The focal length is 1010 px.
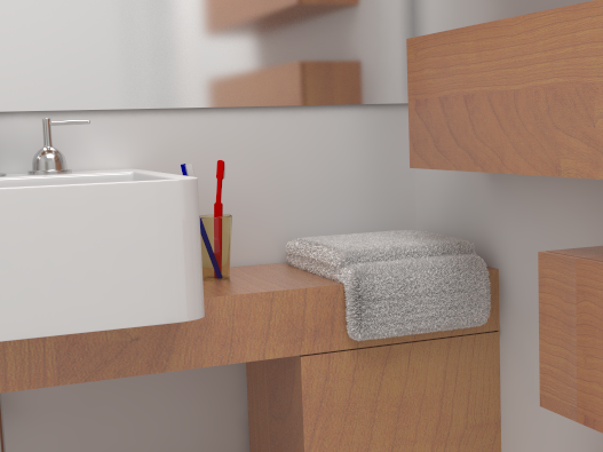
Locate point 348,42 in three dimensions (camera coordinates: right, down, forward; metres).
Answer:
(0.10, -0.40, 2.20)

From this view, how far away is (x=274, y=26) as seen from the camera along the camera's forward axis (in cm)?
214

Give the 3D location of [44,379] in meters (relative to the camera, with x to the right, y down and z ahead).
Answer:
(-0.42, 0.25, 1.69)

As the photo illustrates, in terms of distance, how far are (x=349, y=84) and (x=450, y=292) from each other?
1.85ft

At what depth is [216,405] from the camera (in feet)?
7.12

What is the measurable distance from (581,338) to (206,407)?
3.17 feet

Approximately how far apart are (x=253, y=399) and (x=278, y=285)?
0.38 meters

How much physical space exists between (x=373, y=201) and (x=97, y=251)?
2.88 ft

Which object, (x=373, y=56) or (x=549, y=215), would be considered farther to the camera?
(x=373, y=56)

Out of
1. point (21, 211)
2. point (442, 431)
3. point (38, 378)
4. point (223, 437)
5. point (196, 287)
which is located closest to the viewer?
point (21, 211)

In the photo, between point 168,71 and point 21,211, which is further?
point 168,71

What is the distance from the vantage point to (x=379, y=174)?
7.41 feet

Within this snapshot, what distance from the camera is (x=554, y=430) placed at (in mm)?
1818

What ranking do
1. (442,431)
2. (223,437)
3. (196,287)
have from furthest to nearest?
(223,437), (442,431), (196,287)

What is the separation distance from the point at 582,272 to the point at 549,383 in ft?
0.67

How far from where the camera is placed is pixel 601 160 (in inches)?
54.1

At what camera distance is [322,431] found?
1866 millimetres

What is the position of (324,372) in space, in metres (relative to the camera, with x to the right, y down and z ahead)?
(0.04, 0.27, 1.86)

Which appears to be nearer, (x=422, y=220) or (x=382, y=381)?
(x=382, y=381)

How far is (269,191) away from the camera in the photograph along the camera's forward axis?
2174 mm

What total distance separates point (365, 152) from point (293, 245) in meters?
0.29

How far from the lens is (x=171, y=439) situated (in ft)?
7.03

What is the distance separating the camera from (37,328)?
4.90 ft
